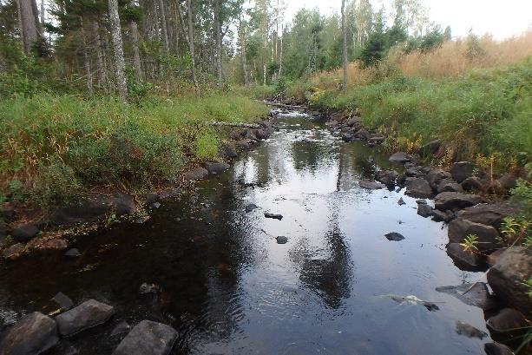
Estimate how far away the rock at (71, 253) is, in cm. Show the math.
Opposite edges: (64, 254), (81, 252)
Real size ≈ 30.1 cm
Apparent size = √((81 - 64)² + (254 - 252)²) = 17 px
Focal length ≈ 340 px
Distance from the camera = focal length · real size / apparent size = 340 · 30.1 / 17 = 602.0 cm
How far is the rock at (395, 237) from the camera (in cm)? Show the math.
Opposite edges: (384, 235), (404, 237)
Real size ≈ 39.1 cm
Apparent size = √((404 - 384)² + (237 - 235)²) = 20 px
Distance from the camera = focal length · real size / apparent size = 340 · 39.1 / 20 = 664.7 cm
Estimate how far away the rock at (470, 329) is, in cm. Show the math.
Opposite edges: (455, 326), (487, 336)
Real size ≈ 40.7 cm
Apparent size = √((487 - 455)² + (336 - 326)²) = 34 px
Distance from the camera = focal length · real size / apparent size = 340 · 40.7 / 34 = 407.0 cm
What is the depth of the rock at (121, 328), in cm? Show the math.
Opposite edges: (111, 332), (130, 326)
Real size ≈ 25.2 cm
Apparent size = √((130 - 111)² + (332 - 326)²) = 20 px
Distance from the camera = focal length · real size / apparent size = 340 · 25.2 / 20 = 428.4 cm
